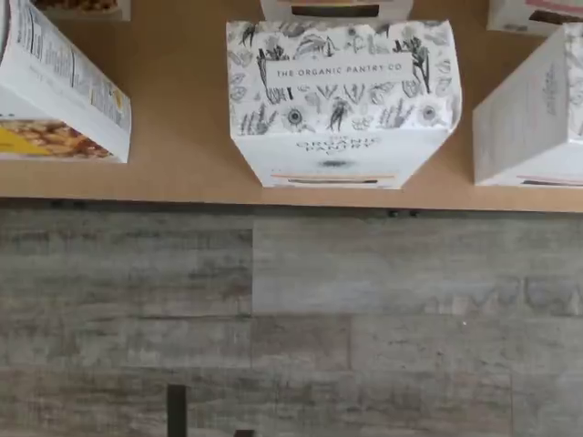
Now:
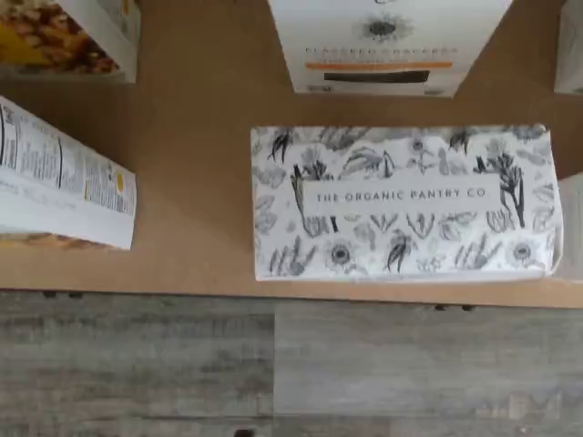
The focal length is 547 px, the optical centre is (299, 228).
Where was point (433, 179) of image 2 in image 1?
[363, 57]
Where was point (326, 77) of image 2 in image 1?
[294, 11]
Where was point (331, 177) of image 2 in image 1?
[287, 58]
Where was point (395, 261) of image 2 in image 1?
[336, 122]
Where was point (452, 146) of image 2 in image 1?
[377, 32]
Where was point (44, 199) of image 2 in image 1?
[61, 93]
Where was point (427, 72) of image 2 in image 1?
[377, 7]
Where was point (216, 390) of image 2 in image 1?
[202, 293]
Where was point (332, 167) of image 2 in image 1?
[288, 49]
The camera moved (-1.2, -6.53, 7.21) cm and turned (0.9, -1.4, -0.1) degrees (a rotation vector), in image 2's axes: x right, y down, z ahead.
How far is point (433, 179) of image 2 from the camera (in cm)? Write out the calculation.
In image 1: (363, 57)
Lens distortion: small
With the camera's turn undone = (363, 57) rotated by (-0.9, 1.4, 0.1) degrees = (377, 66)
Shift in y = 66 - 179 = -113 px
Pixels from centre = 66 - 228 = -162 px
Depth = (focal length · move down - pixels from centre · move ahead) / shift = (547 · (-6.53) - (-162) · 7.21) / (-113) = (-3571.91 - (-1168.02)) / (-113) = -2403.89 / (-113) = 21.3 cm
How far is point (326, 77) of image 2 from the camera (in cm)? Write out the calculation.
In image 1: (294, 11)
Lens distortion: small
With the camera's turn undone = (294, 11) rotated by (-0.9, 1.4, 0.1) degrees = (308, 21)
Shift in y = 21 - 77 = -56 px
Pixels from centre = 21 - 228 = -207 px
Depth = (focal length · move down - pixels from centre · move ahead) / shift = (547 · (-6.53) - (-207) · 7.21) / (-56) = (-3571.91 - (-1492.47)) / (-56) = -2079.44 / (-56) = 37.1 cm
